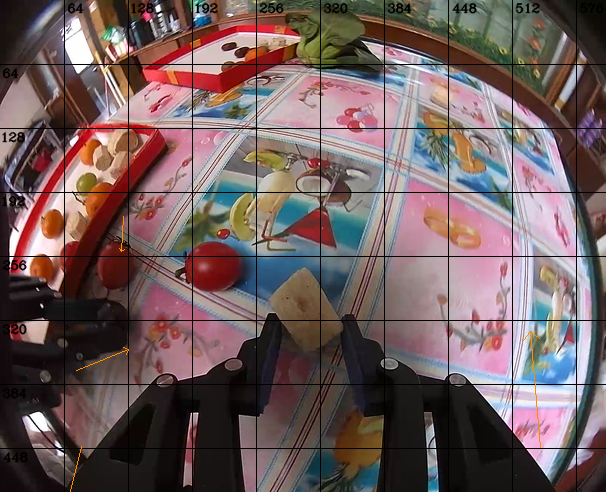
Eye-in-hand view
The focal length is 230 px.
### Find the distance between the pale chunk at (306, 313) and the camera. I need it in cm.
10.4 centimeters

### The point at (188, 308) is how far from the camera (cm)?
13.4 centimeters

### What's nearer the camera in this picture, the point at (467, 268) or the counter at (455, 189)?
The point at (467, 268)

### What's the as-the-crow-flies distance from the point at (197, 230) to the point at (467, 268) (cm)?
19.9 centimeters

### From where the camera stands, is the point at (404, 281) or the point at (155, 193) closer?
The point at (404, 281)

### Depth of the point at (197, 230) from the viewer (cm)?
15.5 centimeters

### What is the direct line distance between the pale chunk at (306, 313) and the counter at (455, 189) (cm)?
16.5 centimeters

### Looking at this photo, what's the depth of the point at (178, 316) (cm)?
13.2 centimeters

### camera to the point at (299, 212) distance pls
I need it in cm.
15.8 centimeters

